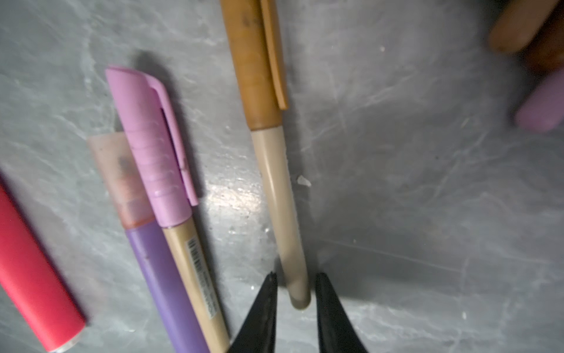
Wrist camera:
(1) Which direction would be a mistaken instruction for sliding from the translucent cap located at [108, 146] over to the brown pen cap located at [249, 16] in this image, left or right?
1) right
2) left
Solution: 2)
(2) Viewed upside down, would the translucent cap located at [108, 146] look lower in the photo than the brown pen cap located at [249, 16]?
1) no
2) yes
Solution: 1)
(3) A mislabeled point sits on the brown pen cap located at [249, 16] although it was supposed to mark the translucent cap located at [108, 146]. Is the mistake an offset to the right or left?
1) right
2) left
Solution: 1)
